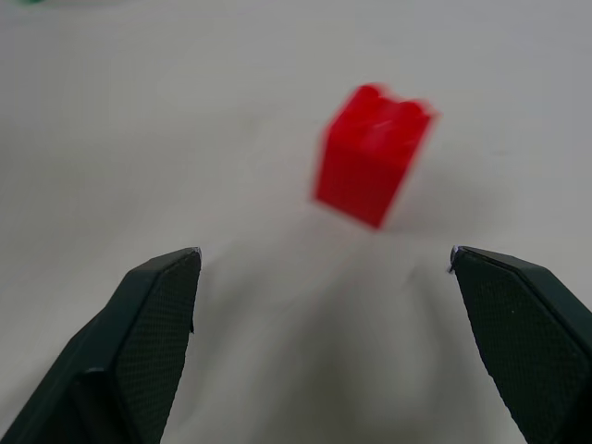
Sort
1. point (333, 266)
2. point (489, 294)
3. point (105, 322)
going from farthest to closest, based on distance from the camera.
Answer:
point (333, 266)
point (489, 294)
point (105, 322)

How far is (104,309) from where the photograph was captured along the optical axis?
2.56 inches

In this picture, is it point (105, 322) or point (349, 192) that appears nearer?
point (105, 322)

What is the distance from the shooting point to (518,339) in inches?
2.81

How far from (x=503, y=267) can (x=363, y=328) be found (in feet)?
0.16

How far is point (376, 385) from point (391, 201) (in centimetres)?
5.7

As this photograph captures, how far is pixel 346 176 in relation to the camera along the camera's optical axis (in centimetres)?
12.4

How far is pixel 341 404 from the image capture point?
10.1 cm

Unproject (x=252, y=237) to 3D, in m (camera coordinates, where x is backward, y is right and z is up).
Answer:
(-0.132, -0.014, -0.006)

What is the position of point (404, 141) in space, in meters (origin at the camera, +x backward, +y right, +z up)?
(-0.113, 0.035, 0.025)

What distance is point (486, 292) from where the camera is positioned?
0.08m

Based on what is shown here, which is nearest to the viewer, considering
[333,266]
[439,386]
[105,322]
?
[105,322]

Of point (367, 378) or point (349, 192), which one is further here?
point (349, 192)

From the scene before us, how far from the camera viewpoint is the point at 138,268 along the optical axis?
0.08 m

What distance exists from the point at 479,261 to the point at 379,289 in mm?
41

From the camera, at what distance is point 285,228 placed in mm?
135

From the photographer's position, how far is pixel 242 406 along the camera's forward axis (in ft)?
0.32

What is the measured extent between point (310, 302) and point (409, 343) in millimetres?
33

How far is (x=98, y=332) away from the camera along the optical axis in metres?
0.06

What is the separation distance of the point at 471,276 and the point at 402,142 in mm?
45

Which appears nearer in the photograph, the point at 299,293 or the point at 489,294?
the point at 489,294

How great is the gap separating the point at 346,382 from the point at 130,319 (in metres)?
0.07

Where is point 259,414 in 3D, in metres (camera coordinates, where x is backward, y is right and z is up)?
(-0.097, -0.009, -0.052)
